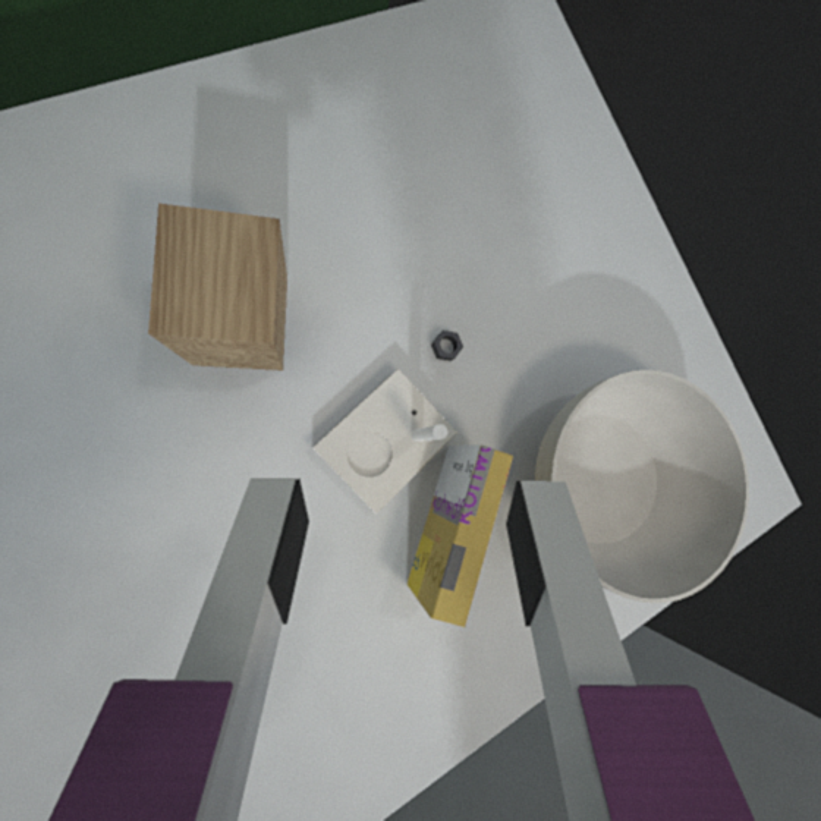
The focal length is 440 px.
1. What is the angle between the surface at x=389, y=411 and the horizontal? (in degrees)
0°
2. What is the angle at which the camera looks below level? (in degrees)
76°
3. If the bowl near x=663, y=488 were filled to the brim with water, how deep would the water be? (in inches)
2 in
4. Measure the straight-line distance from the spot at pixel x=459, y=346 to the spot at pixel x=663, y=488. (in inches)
8 in
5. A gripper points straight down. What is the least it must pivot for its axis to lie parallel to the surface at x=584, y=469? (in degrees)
90°
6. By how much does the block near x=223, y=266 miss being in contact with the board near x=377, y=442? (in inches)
2 in
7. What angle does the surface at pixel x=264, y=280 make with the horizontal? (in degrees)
0°
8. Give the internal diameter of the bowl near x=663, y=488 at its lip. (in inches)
6 in
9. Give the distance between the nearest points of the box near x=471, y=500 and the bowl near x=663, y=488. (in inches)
1 in
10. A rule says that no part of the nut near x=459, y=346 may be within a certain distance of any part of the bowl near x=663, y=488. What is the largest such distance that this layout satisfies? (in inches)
3 in
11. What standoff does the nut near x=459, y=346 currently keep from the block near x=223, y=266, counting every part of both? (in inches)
4 in
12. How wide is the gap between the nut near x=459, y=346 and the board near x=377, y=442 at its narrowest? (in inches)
1 in
